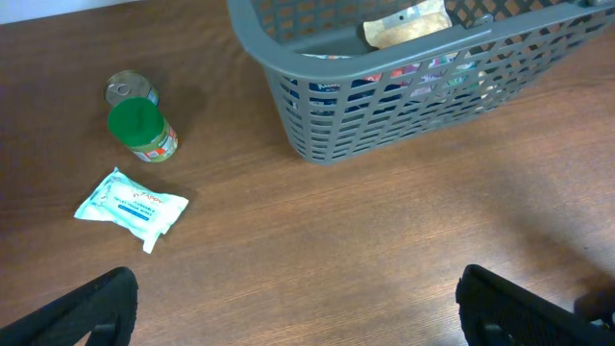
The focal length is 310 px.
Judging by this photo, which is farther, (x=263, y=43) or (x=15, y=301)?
(x=15, y=301)

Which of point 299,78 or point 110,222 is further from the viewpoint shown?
point 110,222

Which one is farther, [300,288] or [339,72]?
[300,288]

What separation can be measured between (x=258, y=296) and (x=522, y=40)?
0.410 m

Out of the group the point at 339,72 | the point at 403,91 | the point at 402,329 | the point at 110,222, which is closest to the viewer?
the point at 339,72

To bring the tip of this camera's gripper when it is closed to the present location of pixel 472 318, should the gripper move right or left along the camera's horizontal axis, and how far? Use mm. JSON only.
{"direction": "right", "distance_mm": 48}

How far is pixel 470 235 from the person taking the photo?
447 mm

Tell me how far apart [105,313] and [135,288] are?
0.013 metres

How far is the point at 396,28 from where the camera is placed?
20.70 inches

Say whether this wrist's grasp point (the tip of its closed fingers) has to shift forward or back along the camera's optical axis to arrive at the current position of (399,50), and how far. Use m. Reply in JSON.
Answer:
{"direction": "forward", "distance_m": 0.124}

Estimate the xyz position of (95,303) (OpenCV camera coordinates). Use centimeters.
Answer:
(-5.2, 3.2, 7.6)

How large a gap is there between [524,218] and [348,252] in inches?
10.56

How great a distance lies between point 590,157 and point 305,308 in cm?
50.9

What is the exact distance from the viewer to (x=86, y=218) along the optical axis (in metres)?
0.428

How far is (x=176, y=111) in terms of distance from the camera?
20.38 inches

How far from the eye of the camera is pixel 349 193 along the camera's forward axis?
0.468 metres

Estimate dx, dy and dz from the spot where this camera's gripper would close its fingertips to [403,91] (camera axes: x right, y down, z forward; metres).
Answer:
(0.093, -0.113, 0.207)

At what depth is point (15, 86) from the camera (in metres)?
0.535

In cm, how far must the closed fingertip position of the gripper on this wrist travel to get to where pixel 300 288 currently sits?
34.4

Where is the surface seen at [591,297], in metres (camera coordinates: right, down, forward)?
(0.383, 0.168, 0.418)

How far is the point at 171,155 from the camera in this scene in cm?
48.6

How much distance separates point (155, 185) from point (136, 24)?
1.121 ft

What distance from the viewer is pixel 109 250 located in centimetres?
43.1

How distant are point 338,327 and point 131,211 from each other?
31.6 centimetres

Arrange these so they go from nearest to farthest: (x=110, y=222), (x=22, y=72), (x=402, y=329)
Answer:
(x=402, y=329) < (x=110, y=222) < (x=22, y=72)

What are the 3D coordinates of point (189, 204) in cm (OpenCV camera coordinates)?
(-17.4, 4.5, 45.8)

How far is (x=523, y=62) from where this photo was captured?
0.335m
